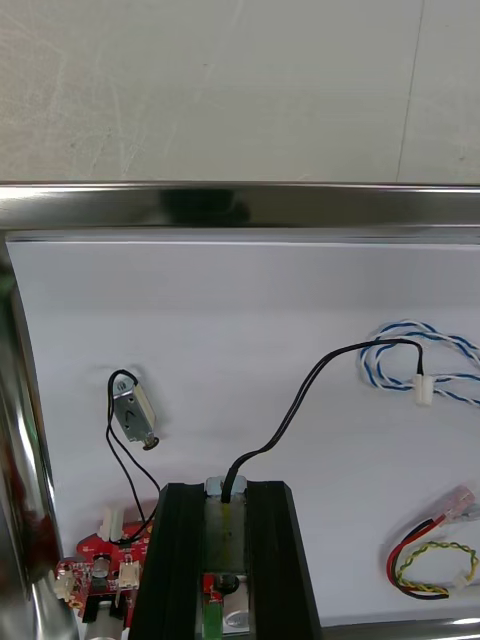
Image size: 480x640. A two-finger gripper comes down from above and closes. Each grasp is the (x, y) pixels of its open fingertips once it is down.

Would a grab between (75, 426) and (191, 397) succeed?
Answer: Yes

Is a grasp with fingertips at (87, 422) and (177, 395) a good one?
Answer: Yes

